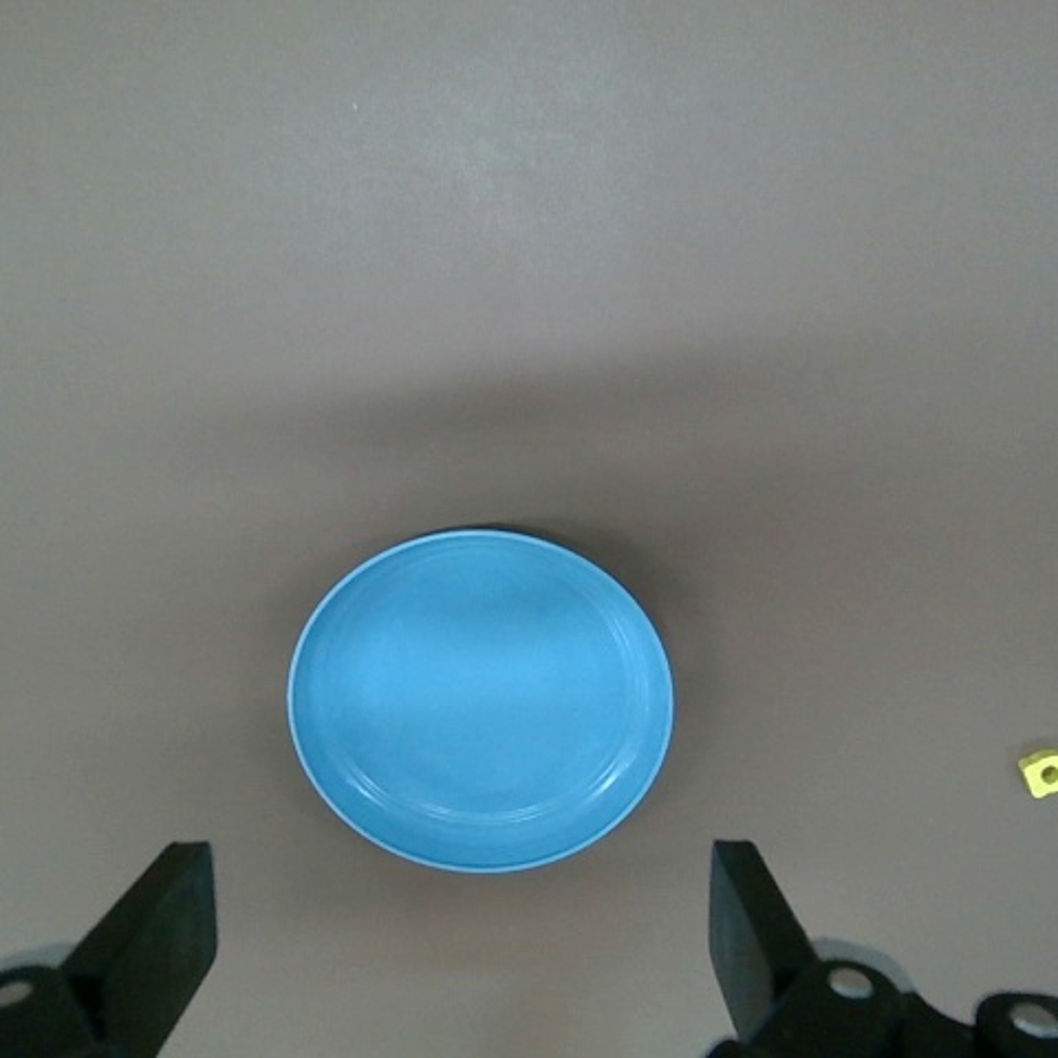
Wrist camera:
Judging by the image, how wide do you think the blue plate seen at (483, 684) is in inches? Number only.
7.7
